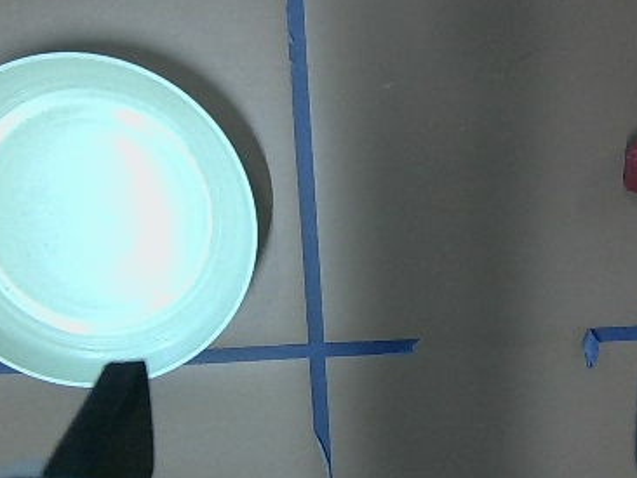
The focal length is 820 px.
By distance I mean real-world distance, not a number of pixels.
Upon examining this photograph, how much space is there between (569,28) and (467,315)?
0.181 m

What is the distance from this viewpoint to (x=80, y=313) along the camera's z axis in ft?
1.637

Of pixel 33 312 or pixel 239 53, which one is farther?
pixel 33 312

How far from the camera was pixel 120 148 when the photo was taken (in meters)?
0.466

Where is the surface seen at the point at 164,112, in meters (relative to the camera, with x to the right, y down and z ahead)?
(-0.086, -0.071, 0.452)

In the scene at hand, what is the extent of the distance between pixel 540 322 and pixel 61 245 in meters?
0.293

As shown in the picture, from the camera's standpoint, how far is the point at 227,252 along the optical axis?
47.8 centimetres

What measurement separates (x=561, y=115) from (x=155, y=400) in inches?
12.02

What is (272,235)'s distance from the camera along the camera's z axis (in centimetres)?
48.8

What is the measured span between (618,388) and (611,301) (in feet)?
0.199

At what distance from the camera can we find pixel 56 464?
113 millimetres

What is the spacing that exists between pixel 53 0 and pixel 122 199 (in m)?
0.117

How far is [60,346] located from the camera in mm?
499

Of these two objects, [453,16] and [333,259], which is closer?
[453,16]

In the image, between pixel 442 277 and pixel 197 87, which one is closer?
pixel 197 87

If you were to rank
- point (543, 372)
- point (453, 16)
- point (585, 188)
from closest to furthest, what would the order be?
point (453, 16) < point (585, 188) < point (543, 372)

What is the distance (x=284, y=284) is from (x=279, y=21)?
0.516ft

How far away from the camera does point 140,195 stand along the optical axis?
475 mm

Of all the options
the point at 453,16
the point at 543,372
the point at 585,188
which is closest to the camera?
the point at 453,16

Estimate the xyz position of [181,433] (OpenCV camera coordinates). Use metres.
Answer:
(-0.088, 0.125, 0.535)

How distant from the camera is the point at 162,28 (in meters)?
0.448

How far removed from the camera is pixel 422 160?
471mm

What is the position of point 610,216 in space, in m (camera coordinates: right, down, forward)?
(0.173, -0.013, 0.480)
